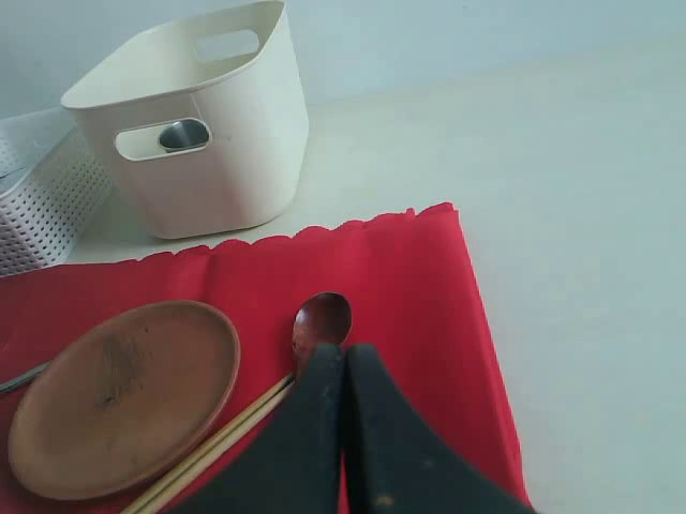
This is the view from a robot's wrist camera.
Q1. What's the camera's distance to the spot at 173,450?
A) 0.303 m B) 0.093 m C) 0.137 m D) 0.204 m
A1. A) 0.303 m

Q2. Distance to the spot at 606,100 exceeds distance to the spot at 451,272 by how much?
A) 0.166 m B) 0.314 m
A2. A) 0.166 m

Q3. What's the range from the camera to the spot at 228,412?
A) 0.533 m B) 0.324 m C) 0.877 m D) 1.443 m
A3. B) 0.324 m

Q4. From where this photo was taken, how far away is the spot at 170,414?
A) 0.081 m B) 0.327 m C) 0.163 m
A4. B) 0.327 m

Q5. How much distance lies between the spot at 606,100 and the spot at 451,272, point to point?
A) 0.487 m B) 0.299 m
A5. B) 0.299 m

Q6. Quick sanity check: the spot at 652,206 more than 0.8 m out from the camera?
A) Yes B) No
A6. B) No

